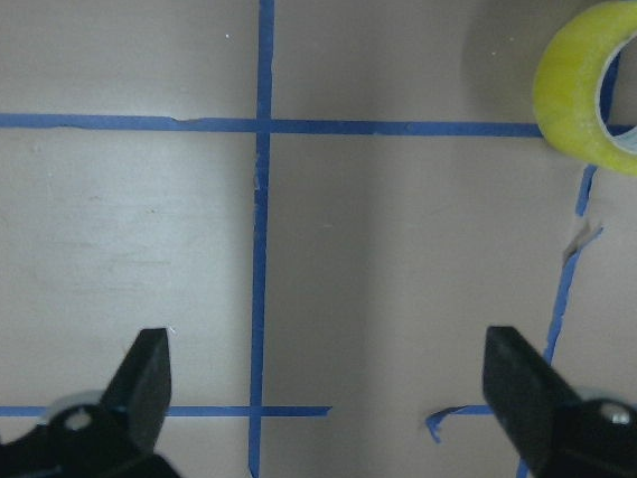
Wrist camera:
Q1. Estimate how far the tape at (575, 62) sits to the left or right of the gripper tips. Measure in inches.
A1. Right: 6.2 inches.

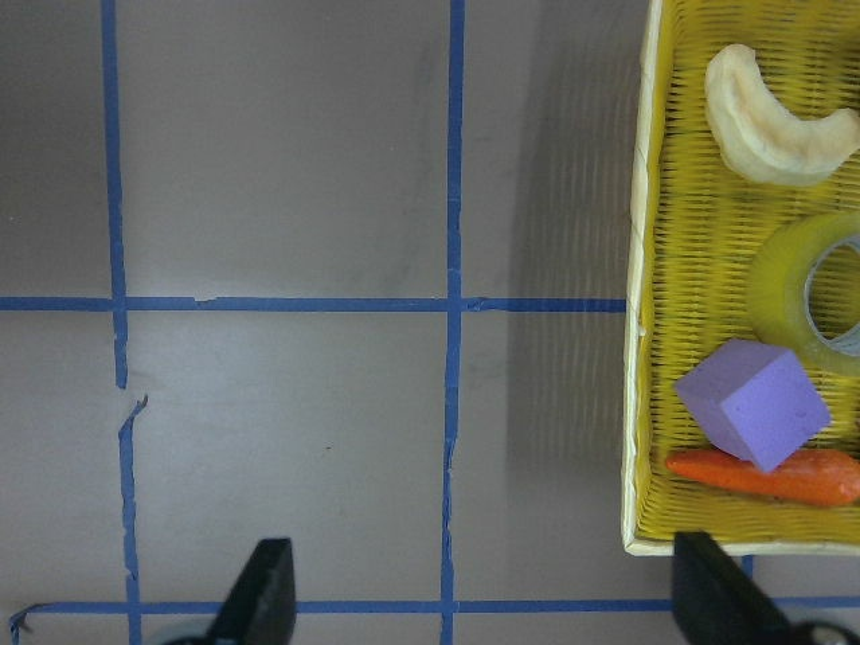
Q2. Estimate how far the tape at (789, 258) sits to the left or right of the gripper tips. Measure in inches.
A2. Right: 8.8 inches.

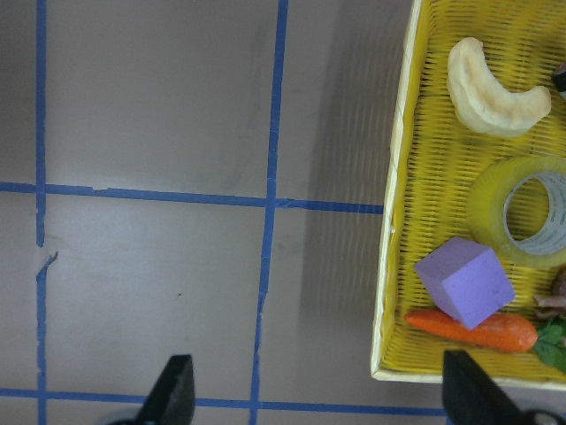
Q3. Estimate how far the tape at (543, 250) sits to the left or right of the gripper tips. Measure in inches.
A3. Right: 9.6 inches.

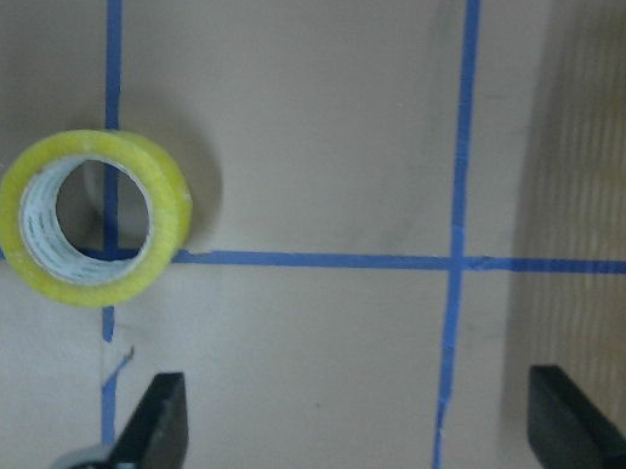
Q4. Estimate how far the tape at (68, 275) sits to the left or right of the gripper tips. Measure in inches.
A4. Left: 6.5 inches.

